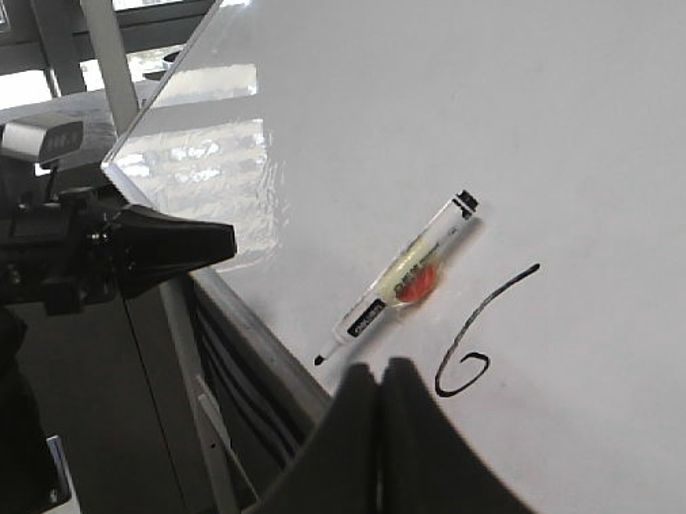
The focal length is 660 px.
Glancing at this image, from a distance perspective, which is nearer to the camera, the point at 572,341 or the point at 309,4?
the point at 572,341

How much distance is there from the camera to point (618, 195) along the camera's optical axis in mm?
329

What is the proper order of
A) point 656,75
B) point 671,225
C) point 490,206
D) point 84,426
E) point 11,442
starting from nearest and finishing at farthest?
point 671,225 < point 656,75 < point 490,206 < point 11,442 < point 84,426

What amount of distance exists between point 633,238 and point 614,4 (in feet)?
0.532

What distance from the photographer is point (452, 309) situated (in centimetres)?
37.5

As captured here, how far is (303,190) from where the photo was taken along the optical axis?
553mm

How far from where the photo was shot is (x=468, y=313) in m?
0.365

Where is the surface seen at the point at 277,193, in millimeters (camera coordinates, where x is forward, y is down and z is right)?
(584, -56, -58)

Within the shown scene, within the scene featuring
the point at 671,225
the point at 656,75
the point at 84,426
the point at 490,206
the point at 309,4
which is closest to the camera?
the point at 671,225

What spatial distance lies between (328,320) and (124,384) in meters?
0.939

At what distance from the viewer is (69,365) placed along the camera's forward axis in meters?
1.215

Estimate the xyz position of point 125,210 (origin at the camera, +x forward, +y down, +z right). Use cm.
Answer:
(42.5, -2.9, -13.6)

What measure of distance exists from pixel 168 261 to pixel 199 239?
0.023 m

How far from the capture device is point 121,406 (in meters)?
1.292

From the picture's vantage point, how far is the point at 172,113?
86.9 cm

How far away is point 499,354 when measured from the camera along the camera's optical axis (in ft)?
1.107

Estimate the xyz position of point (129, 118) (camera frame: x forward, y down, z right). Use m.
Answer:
(0.953, -0.196, -0.301)

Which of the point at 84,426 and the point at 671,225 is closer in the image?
the point at 671,225

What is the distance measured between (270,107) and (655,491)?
513mm

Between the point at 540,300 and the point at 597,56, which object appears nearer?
the point at 540,300

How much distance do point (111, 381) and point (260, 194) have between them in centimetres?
80.1

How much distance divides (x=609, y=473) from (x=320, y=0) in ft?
1.848

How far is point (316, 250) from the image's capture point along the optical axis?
49.8cm
